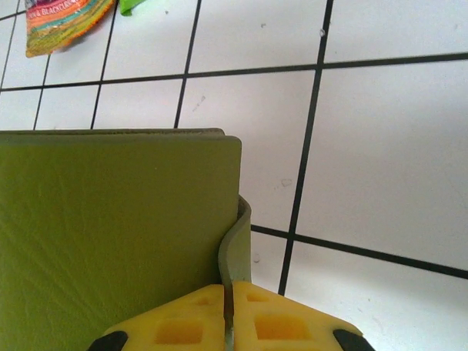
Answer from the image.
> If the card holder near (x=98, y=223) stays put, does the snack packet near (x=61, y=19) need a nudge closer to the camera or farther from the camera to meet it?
closer
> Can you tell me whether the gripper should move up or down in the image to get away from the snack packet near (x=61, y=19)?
down
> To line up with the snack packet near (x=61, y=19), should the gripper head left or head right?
left
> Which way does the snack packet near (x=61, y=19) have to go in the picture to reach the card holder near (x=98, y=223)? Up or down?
down
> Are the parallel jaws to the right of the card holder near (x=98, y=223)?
yes
